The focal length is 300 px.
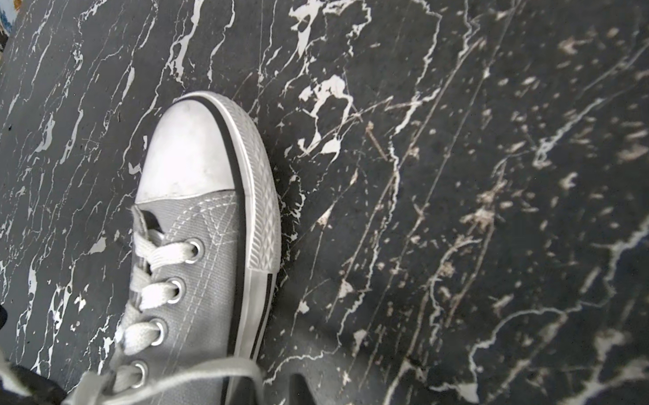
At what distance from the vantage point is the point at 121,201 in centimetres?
20.1

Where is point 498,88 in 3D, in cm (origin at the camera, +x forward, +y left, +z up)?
(13.5, -6.7, 4.2)

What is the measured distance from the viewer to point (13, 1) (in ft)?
1.352

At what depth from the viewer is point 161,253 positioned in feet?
0.376

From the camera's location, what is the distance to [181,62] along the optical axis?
209mm

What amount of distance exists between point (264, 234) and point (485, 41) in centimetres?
12.0

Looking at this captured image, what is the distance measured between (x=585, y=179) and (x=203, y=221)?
13.8 centimetres

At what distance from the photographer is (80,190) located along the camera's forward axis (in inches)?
8.81

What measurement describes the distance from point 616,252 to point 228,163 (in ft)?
0.449

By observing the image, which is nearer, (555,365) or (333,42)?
(555,365)

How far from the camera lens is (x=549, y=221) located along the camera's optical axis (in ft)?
0.389

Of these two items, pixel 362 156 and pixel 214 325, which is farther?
pixel 362 156

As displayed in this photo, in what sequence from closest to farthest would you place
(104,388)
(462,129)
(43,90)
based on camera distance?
(104,388), (462,129), (43,90)

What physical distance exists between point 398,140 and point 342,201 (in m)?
0.035

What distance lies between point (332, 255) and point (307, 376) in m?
0.052

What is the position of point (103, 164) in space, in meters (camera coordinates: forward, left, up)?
(0.219, 0.182, 0.030)

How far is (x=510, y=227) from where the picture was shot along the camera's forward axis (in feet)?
0.399

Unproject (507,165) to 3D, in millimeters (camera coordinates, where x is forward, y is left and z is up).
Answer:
(127, -67, 12)

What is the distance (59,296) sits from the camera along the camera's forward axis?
20.4 centimetres

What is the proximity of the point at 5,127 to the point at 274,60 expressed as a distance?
39.0 centimetres

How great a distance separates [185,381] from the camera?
0.099 meters

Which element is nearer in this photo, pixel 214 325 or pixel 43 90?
pixel 214 325

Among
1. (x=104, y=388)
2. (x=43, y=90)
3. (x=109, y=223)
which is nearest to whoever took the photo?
(x=104, y=388)
